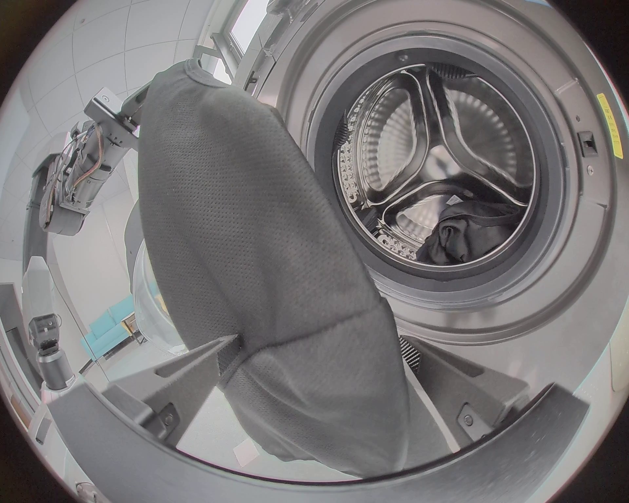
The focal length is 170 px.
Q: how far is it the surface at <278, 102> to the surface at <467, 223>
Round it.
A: Somewhere around 34 cm.
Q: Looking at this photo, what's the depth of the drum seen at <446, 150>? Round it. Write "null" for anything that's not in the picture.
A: Its depth is about 28 cm.
